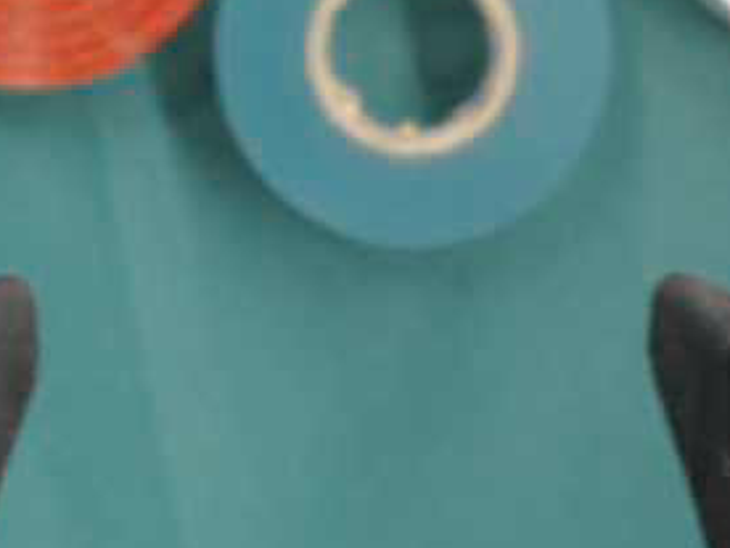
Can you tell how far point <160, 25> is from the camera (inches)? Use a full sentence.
The range from the camera to point <160, 25> is 11.7 in.
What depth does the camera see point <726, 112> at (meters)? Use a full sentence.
The distance from the camera to point <726, 112> is 0.326 m.
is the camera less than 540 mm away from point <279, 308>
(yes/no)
yes
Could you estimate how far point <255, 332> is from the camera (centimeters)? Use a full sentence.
Looking through the camera, point <255, 332> is about 32.6 cm away.
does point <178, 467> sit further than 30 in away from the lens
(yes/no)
no
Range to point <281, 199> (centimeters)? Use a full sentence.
Along the camera's viewing axis, point <281, 199> is 32.3 cm out.
